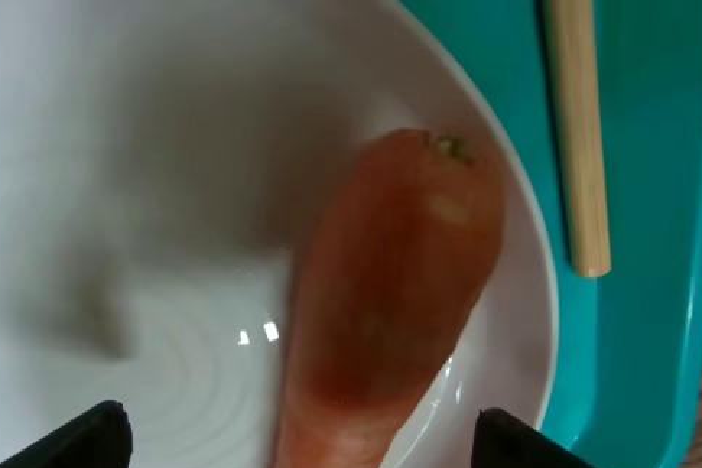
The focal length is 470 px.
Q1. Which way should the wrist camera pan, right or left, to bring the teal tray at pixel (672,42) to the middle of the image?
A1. Right

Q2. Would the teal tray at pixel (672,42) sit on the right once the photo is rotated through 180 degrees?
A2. No

